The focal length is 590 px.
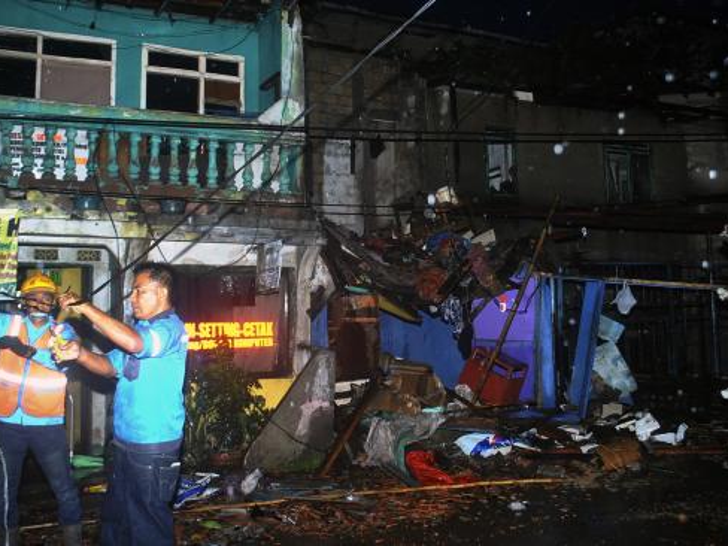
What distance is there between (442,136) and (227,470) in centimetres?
1065

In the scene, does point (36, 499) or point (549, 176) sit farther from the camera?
point (549, 176)

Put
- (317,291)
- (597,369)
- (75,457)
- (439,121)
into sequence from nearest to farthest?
(75,457)
(317,291)
(597,369)
(439,121)

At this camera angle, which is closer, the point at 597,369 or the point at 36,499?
the point at 36,499

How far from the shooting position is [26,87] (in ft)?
31.9

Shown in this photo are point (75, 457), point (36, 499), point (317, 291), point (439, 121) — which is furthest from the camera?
point (439, 121)

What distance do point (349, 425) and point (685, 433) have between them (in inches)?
220

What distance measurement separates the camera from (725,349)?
54.9ft

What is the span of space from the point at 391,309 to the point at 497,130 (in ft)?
24.6

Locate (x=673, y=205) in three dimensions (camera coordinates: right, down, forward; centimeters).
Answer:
(875, -192, 1669)

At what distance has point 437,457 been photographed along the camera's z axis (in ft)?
26.7

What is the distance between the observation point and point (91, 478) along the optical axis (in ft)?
24.6

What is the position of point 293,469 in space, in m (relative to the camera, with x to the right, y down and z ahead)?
(-0.96, 2.65, 7.96)

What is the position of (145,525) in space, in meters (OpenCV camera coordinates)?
(-1.48, 1.72, 4.00)

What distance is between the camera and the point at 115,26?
403 inches

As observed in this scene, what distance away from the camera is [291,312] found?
30.7ft

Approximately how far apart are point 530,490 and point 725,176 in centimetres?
1614

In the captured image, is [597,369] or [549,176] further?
[549,176]

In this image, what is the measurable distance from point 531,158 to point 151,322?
47.6 feet

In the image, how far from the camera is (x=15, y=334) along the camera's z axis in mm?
5039

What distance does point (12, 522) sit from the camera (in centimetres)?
474

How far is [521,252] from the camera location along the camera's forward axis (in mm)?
10957

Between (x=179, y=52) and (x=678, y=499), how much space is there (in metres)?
10.3
